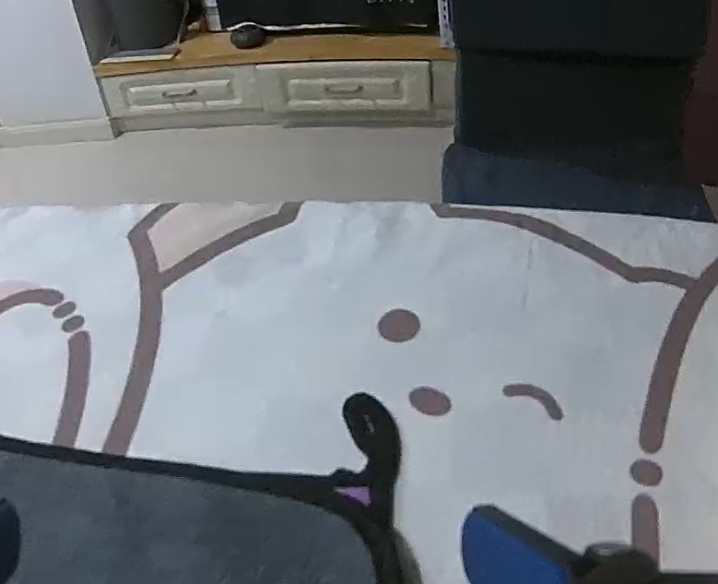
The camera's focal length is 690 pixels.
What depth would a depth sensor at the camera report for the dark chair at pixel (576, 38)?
881 millimeters

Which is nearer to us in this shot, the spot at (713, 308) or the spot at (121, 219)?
the spot at (713, 308)

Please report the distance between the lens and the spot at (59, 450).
265 millimeters

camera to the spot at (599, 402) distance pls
278 millimeters

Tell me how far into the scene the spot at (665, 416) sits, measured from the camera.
270 millimeters

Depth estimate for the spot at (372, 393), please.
288 millimeters

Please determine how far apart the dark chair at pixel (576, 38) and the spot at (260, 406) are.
800 millimeters

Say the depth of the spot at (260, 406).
286 millimeters

